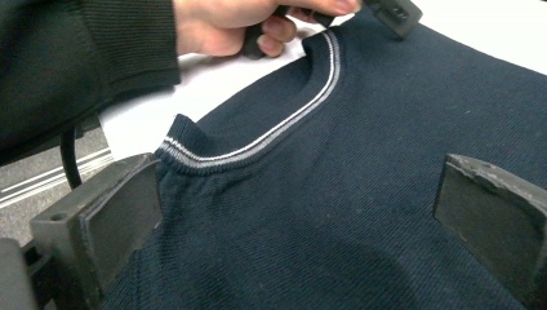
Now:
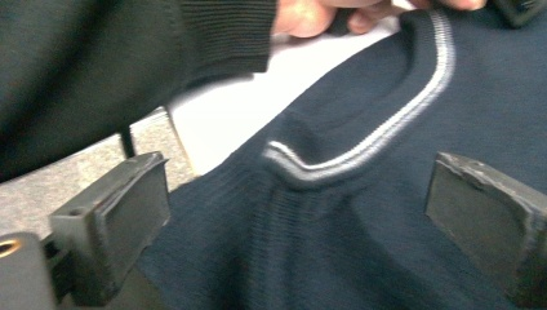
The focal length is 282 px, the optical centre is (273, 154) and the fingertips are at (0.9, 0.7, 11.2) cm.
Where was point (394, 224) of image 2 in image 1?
[270, 201]
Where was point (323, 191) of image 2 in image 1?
[210, 176]
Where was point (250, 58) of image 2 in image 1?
[162, 71]
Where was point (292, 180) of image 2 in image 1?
[181, 166]
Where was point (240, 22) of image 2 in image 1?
[148, 43]
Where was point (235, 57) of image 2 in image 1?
[148, 71]
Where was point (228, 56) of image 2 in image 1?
[143, 70]
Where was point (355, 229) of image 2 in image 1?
[236, 206]
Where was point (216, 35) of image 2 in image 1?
[126, 52]
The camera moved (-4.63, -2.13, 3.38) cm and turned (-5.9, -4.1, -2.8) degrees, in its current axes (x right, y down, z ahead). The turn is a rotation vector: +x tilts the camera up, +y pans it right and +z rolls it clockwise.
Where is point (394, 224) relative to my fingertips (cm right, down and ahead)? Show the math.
Match in image 1: (270, 201)
Lens distortion: small
Without the rotation = (270, 201) rotated by (5.9, 4.1, 2.8) degrees = (289, 172)
Shift in x = 289 - 394 = -105 px
Pixels from centre = 289 - 273 = 16 px
Depth = (focal length * move right - pixels from centre * move ahead) / shift = (282 * (-4.63) - 16 * 3.38) / (-105) = (-1305.66 - 54.08) / (-105) = -1359.74 / (-105) = 12.9 cm
Right of the camera = (x - centre x) * depth / focal length = (394 - 273) * 12.9 / 282 = 5.5 cm
Down from the camera = (y - centre y) * depth / focal length = (224 - 154) * 12.9 / 282 = 3.2 cm
Offset = (right, down, depth) - fingertips = (5.5, 3.2, 12.9) - (0.9, 0.7, 11.2) = (4.6, 2.5, 1.7) cm
Is that point where the fingertips would close? no
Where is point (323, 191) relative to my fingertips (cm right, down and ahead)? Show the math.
Match in image 1: (210, 176)
Lens distortion: small
Without the rotation = (210, 176) rotated by (5.9, 4.1, 2.8) degrees = (231, 144)
Shift in x = 231 - 323 = -92 px
Pixels from centre = 231 - 273 = -42 px
Depth = (focal length * move right - pixels from centre * move ahead) / shift = (282 * (-4.63) - (-42) * 3.38) / (-92) = (-1305.66 - (-141.96)) / (-92) = -1163.7 / (-92) = 12.6 cm
Right of the camera = (x - centre x) * depth / focal length = (323 - 273) * 12.6 / 282 = 2.2 cm
Down from the camera = (y - centre y) * depth / focal length = (191 - 154) * 12.6 / 282 = 1.7 cm
Offset = (right, down, depth) - fingertips = (2.2, 1.7, 12.6) - (0.9, 0.7, 11.2) = (1.3, 1.0, 1.4) cm
Is that point where the fingertips would close? maybe
